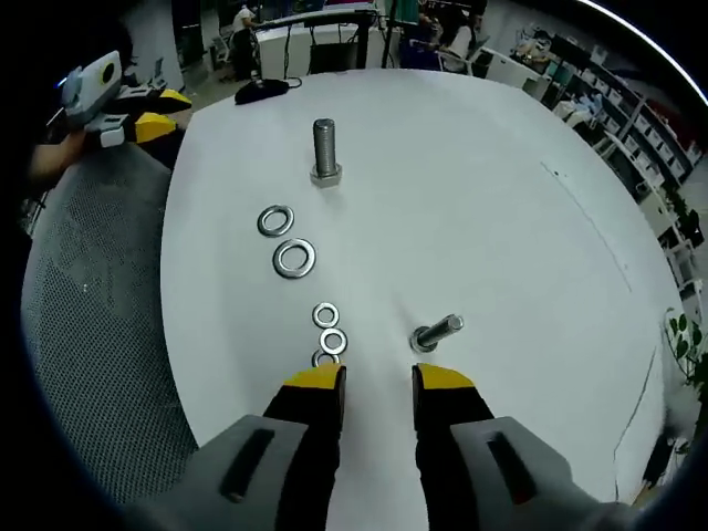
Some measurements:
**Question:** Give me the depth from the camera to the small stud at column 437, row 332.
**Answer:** roughly 4.6 in

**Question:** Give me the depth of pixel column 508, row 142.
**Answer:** roughly 12.3 in

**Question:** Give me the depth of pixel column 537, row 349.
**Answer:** roughly 6.1 in

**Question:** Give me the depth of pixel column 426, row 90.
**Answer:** roughly 15.5 in

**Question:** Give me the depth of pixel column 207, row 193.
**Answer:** roughly 8.4 in

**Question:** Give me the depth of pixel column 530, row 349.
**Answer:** roughly 6.1 in

